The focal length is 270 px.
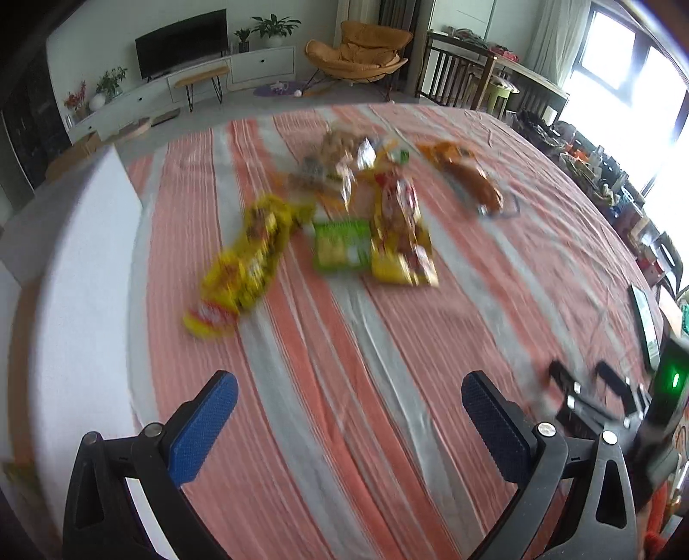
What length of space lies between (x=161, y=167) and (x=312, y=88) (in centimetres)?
200.3

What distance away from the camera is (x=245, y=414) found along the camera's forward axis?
0.160 m

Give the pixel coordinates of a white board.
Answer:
[72, 310]

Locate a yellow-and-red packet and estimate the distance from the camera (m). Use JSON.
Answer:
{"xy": [402, 232], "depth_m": 0.224}

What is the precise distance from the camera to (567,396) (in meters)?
0.148

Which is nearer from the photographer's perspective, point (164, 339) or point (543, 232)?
point (164, 339)

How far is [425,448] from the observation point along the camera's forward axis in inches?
6.19

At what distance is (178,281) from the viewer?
20.5 centimetres

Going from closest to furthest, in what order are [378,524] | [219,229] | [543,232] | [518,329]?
[378,524], [518,329], [219,229], [543,232]

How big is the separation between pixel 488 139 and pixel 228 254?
1.714 ft

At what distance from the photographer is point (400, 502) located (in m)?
0.136

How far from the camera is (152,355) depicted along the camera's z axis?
17.0 cm

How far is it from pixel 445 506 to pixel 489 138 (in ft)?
1.946

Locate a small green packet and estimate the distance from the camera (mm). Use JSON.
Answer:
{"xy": [342, 252], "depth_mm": 221}

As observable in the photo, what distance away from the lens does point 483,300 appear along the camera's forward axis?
22.1cm

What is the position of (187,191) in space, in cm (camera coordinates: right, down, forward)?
(-19.9, -13.1, 26.6)

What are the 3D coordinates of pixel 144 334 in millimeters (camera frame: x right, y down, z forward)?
(-174, 33, 177)

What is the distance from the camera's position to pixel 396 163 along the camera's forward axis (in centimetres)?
31.6

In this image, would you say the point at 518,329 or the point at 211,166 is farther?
the point at 211,166

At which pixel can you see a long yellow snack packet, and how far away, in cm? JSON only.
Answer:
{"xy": [245, 267], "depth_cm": 19.8}

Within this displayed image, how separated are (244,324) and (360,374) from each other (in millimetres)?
95
